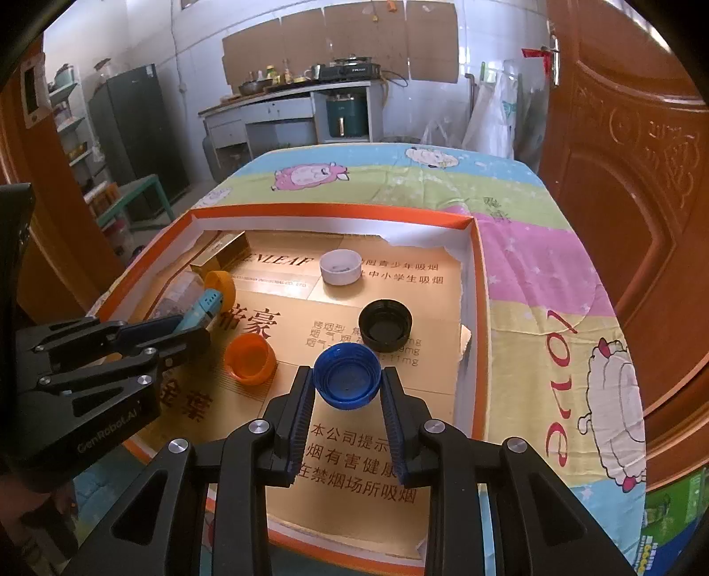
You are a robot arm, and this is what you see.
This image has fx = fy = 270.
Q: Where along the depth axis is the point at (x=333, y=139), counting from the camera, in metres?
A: Depth: 1.481 m.
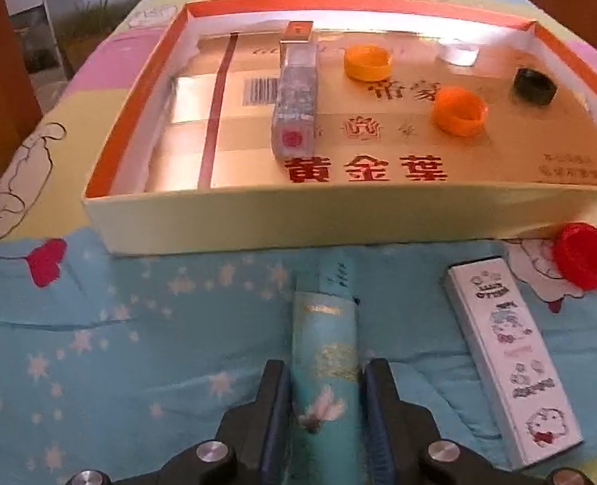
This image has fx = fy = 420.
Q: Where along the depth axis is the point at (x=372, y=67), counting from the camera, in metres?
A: Depth: 0.228 m.
